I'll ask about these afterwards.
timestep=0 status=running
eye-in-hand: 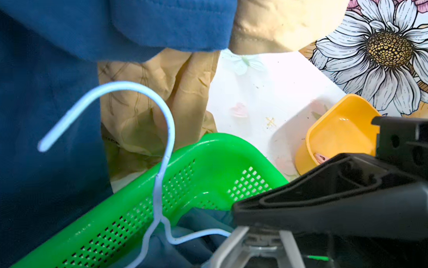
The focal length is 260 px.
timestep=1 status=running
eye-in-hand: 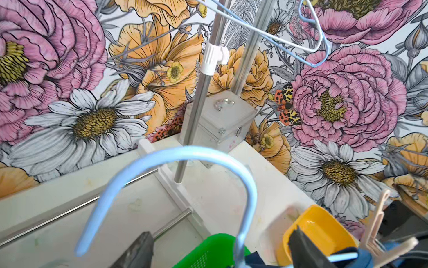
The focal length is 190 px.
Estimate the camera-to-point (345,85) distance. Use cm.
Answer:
Roughly 61.0cm.
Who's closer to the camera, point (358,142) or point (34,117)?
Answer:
Point (34,117).
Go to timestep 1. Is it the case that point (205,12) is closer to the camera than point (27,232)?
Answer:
Nope.
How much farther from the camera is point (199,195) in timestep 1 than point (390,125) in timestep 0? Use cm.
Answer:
48.7cm.
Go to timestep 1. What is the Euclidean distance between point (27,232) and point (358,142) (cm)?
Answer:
Roughly 89.0cm.
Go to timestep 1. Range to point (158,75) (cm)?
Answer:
Roughly 57.7cm.
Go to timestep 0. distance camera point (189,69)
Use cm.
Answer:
Roughly 22.3cm.
